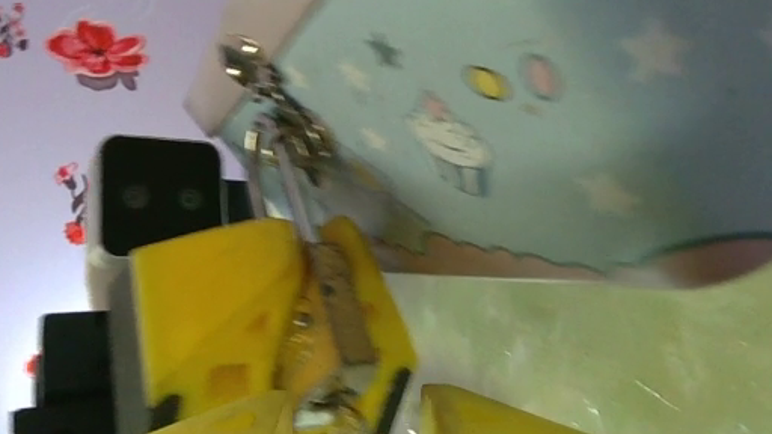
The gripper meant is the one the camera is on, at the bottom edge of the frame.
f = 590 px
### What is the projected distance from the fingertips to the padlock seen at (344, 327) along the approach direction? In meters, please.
0.014

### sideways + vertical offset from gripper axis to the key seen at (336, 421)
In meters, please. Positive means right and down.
(-0.003, 0.023)

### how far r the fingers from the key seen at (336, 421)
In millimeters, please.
31

